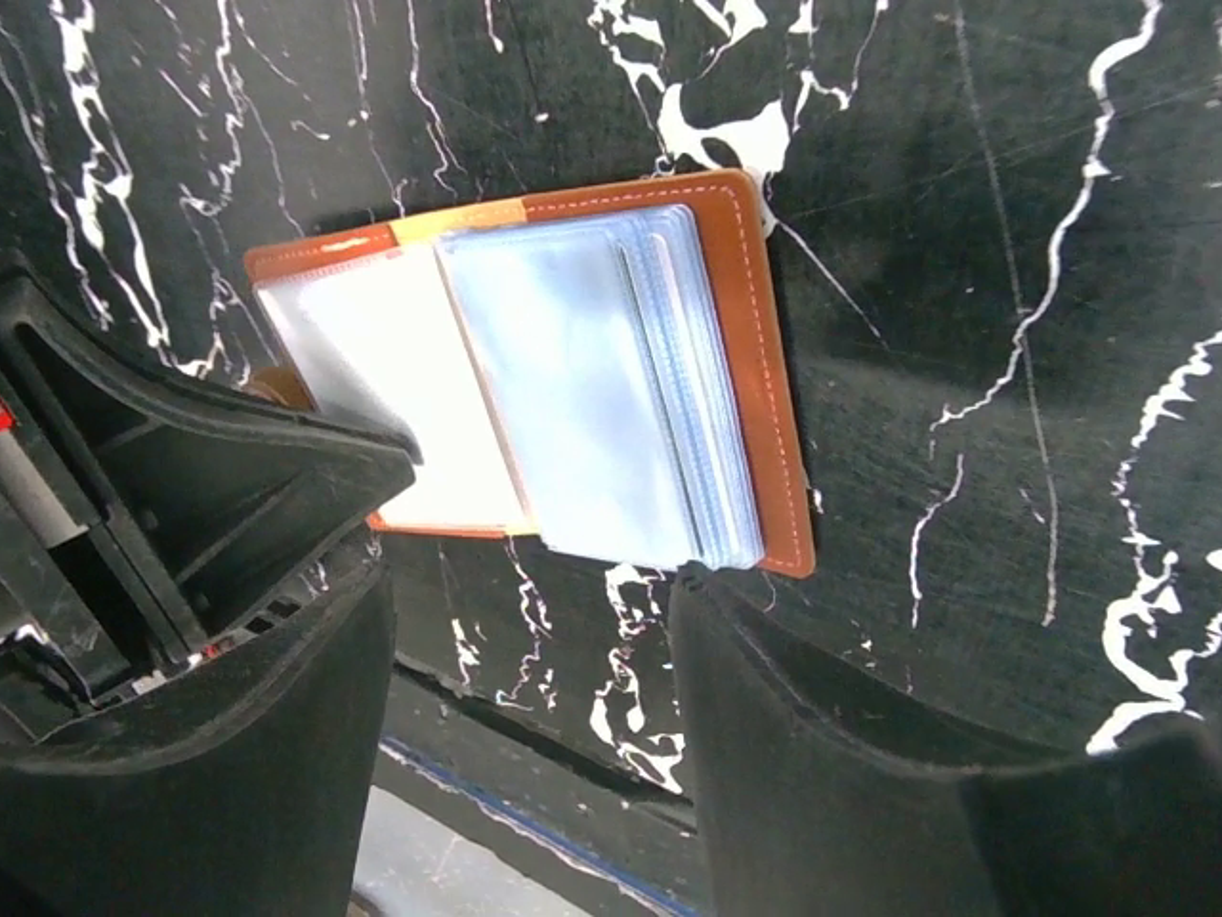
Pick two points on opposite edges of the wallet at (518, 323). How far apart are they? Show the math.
Real size ≈ 9.8 cm
Endpoints: (499, 200), (555, 549)
Size in pixels = sqrt((555 - 499)^2 + (549 - 200)^2) = 353 px
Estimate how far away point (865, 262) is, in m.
0.164
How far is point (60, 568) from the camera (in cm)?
18.5
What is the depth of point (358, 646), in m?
0.117
